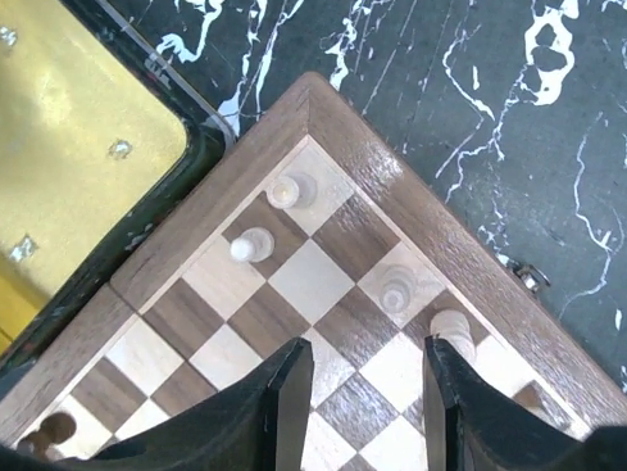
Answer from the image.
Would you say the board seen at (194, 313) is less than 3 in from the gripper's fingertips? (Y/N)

N

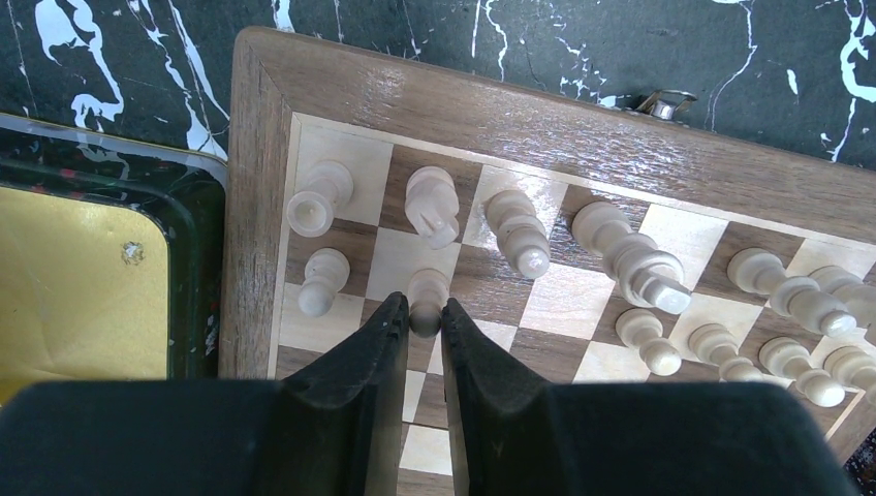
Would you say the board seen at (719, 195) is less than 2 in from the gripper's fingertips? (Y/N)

N

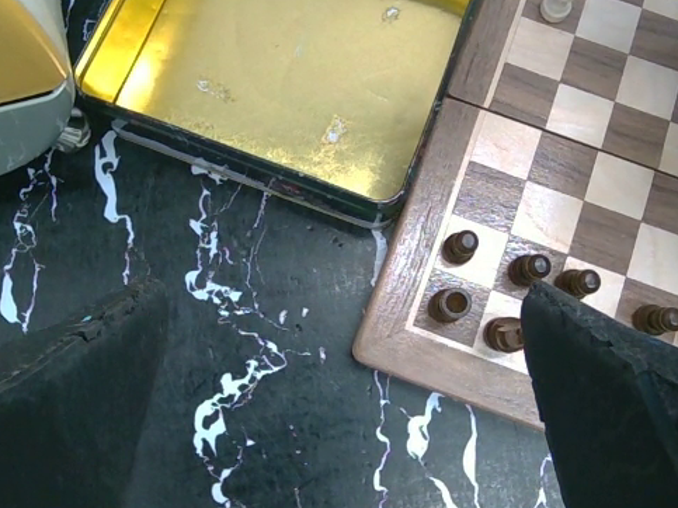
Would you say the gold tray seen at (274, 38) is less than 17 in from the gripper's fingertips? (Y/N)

Y

